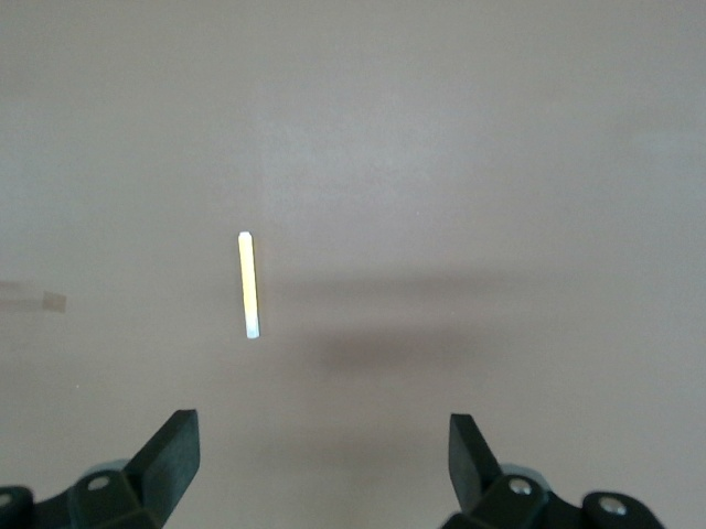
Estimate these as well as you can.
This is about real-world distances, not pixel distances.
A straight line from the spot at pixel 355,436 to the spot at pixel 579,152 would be 0.454 m long.
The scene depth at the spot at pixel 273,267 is 0.535 m.
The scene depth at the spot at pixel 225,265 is 0.536 m.
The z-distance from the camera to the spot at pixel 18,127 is 0.520 m.
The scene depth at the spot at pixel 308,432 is 0.560 m.
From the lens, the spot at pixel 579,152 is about 0.510 m away.
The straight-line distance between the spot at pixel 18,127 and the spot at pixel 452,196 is 0.540 m.
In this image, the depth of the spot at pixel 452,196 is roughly 0.520 m.
